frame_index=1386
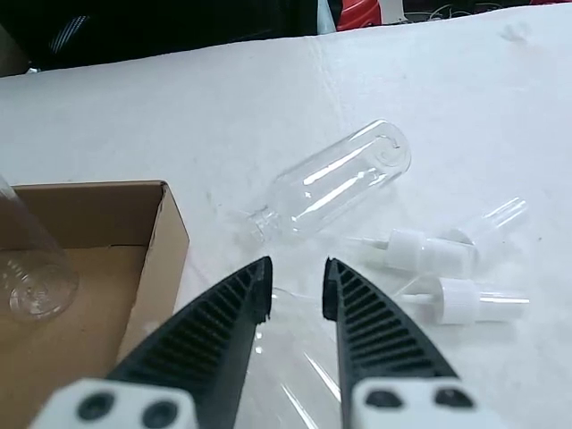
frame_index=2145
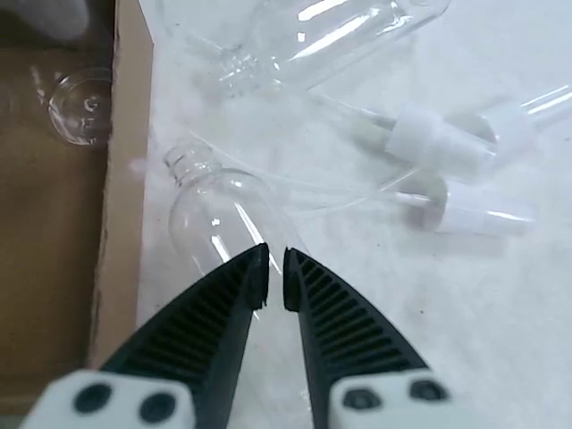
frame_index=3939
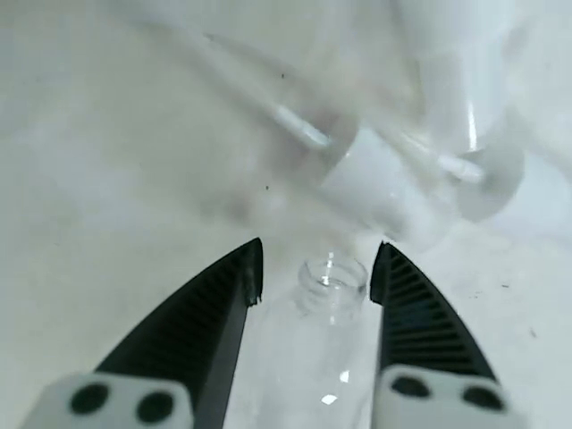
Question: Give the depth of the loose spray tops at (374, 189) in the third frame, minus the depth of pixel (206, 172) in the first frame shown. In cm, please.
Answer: -23.1 cm

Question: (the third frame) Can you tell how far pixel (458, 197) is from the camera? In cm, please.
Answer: 12.4 cm

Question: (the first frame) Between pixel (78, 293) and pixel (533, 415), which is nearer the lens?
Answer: pixel (533, 415)

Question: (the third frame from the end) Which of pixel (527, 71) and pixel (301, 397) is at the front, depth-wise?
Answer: pixel (301, 397)

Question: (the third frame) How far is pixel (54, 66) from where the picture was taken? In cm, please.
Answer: 11.4 cm

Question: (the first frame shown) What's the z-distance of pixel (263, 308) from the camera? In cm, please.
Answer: 13.1 cm

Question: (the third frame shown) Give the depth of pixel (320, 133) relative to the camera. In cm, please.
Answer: 12.5 cm

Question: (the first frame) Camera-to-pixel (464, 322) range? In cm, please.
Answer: 24.3 cm

